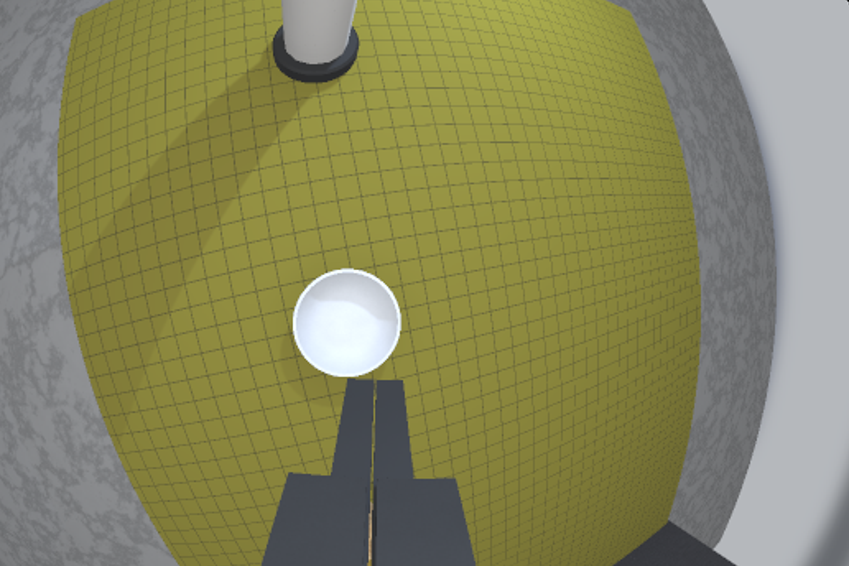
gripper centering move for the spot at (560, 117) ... Right 232 mm, up 208 mm
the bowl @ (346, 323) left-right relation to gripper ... Left
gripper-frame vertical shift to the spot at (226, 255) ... Up 38 mm
